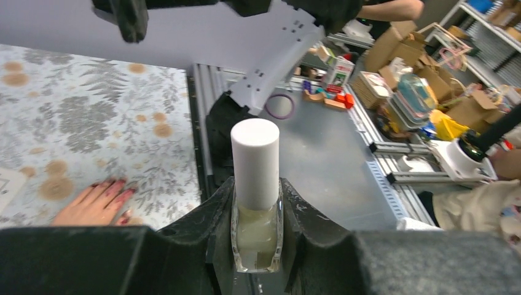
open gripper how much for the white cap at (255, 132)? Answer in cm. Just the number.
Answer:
1.5
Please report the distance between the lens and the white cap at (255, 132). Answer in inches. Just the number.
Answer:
3.3
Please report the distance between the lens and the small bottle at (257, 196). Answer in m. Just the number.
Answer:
0.096
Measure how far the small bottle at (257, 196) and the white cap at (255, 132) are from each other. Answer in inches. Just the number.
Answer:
1.0
